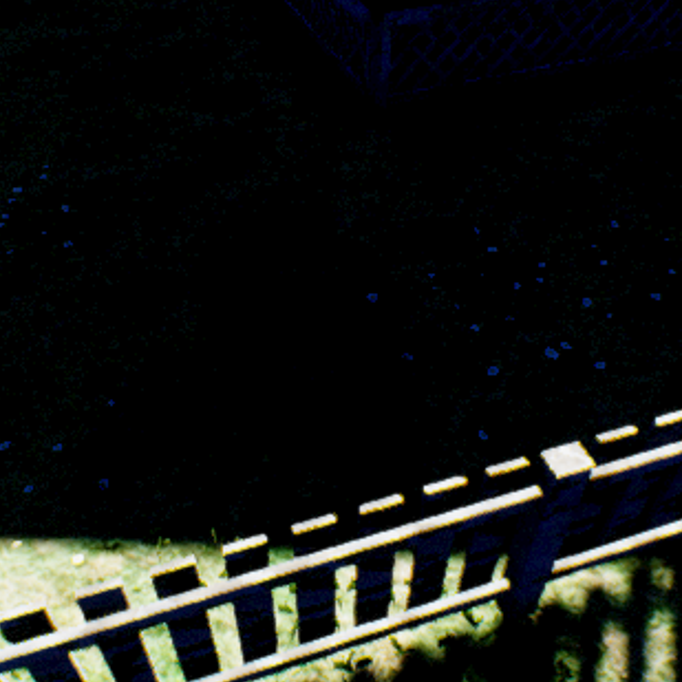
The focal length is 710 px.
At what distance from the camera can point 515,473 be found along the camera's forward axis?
3.05 metres

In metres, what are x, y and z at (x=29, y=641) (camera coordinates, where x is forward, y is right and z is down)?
(2.65, -1.17, 1.10)

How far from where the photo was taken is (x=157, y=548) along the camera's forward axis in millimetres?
4120

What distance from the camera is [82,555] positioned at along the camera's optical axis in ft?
13.2

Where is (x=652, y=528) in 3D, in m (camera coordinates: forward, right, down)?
(3.98, 1.60, 0.95)

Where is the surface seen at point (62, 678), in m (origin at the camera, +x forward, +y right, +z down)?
(2.94, -1.15, 1.36)

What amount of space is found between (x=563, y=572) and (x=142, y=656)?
6.99 ft

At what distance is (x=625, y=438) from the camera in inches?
125

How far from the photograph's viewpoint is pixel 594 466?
3.26m

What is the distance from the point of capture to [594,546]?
395cm

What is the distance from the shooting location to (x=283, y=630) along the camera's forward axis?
3.84 m

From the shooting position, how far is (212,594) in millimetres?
2802

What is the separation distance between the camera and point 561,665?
3.76 m

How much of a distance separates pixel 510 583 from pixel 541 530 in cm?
55

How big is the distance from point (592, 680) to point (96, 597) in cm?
248
